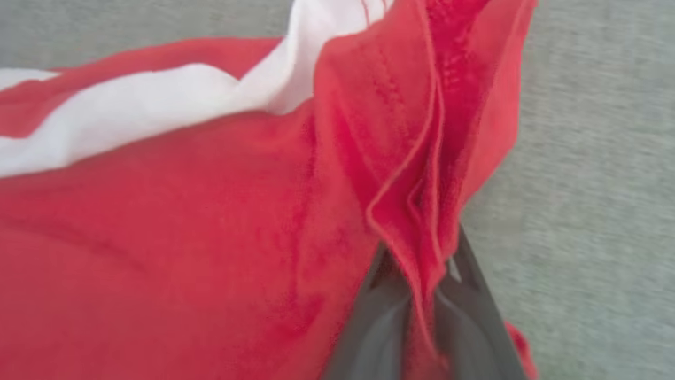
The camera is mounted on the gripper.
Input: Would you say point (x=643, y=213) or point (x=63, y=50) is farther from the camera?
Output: point (x=63, y=50)
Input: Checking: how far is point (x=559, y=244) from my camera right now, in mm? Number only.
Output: 124
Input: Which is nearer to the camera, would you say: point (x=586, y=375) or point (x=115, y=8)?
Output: point (x=586, y=375)
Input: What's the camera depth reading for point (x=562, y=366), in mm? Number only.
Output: 118
